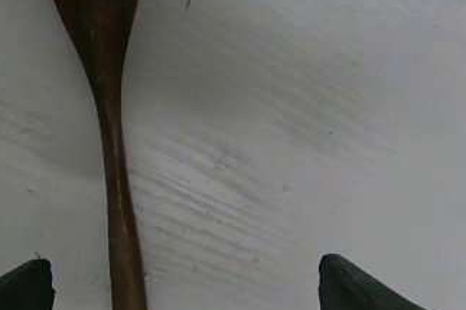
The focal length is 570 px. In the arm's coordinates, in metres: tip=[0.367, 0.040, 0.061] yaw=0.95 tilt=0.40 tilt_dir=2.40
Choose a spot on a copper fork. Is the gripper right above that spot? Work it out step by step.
Copper fork: pixel (104, 62)
Where the gripper would land: (182, 204)
Gap right in the picture ~ -0.019 m
Gap up in the picture ~ 0.047 m
Picture right, in the arm's axes = (cos(yaw), sin(yaw)) = (cos(0.95), sin(0.95)) = (0.582, 0.813)
Picture up, in the arm's axes = (-sin(yaw), cos(yaw)) = (-0.813, 0.582)
Move = gap right * picture right + gap up * picture up = -0.019 * (0.582, 0.813) + 0.047 * (-0.813, 0.582) = (-0.049, 0.012) m
Target = tip + move = (0.367, 0.040) + (-0.049, 0.012) = (0.318, 0.052) m
Length of the move = sqrt((-0.049)**2 + 0.012**2) = 0.050 m
Lined up (within 0.02 m)? 0.050 >= 0.02, so no
